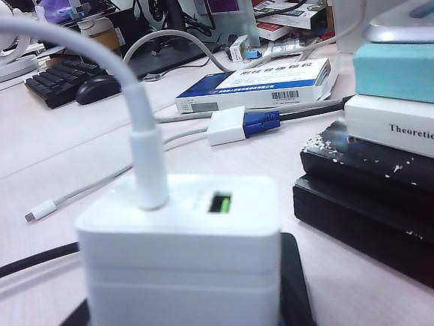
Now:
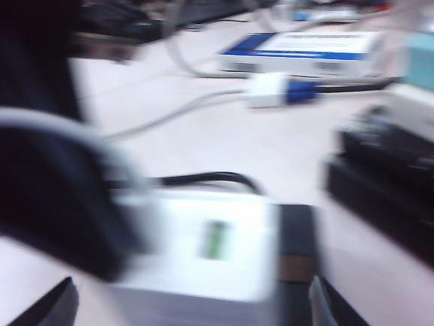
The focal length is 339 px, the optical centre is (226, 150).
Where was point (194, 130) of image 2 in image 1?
hidden
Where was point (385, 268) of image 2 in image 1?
[371, 290]
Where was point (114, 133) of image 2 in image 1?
[73, 191]
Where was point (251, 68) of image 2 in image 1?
[210, 107]
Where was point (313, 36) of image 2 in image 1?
[266, 70]
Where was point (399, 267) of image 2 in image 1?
[385, 286]
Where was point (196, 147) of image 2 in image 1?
hidden
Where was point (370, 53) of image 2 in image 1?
[321, 78]
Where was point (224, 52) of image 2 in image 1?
[182, 95]
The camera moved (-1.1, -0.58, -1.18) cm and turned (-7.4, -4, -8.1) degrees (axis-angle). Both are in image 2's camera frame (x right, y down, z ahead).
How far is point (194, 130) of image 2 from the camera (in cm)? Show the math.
Match in image 1: hidden, so can't triangulate
Depth by eye ≈ 35.3 cm
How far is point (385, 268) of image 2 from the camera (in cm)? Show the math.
Match in image 1: (371, 290)
Lens distortion: small
With the camera's turn undone = (371, 290) rotated by (7.4, 4, 8.1) degrees = (374, 265)
Shift in x = 374 − 385 = -11 px
Pixels from centre = 374 − 226 = 148 px
Depth = (focal length × move right − pixels from centre × move ahead) / shift = (339 × (-1.1) − 148 × (-1.18)) / (-11) = (-372.9 − (-174.64)) / (-11) = -198.26 / (-11) = 18.0 cm
